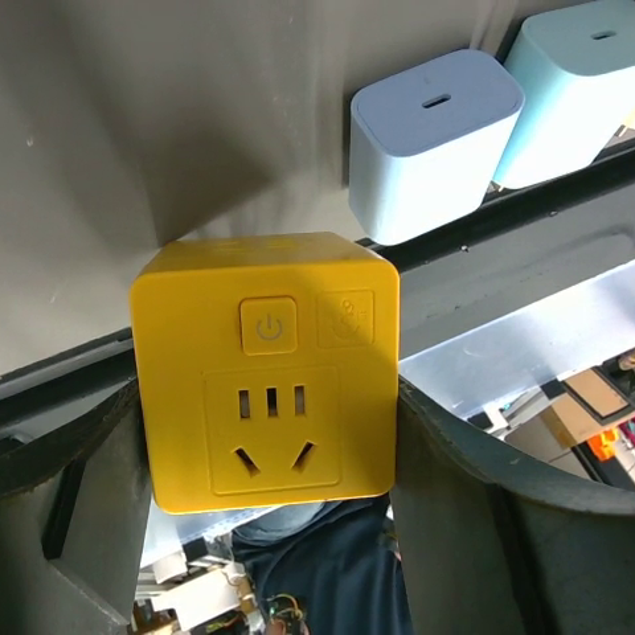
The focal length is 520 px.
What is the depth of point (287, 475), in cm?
12.2
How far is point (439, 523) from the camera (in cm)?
9.5
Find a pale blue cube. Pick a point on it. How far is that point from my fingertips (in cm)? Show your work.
Where the fingertips would meet: pixel (270, 385), depth ≈ 14.9 cm
Pale blue cube: pixel (433, 139), depth ≈ 13.1 cm
Forward = object depth − fingertip depth = 13.1 − 14.9 = -1.8 cm
Right of the fingertips ≈ 4.1 cm
Down from the fingertips ≈ -6.5 cm
Distance = √(forward² + right² + down²) = √((-1.8)² + 4.1² + (-6.5)²) = 7.9 cm
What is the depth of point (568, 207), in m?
0.266
